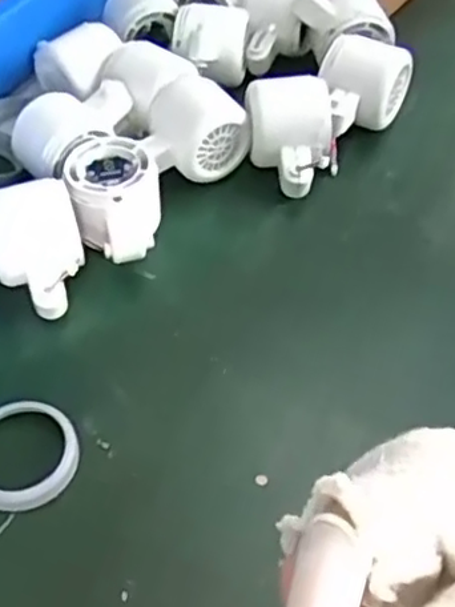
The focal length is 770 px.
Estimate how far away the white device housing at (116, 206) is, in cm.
48.3
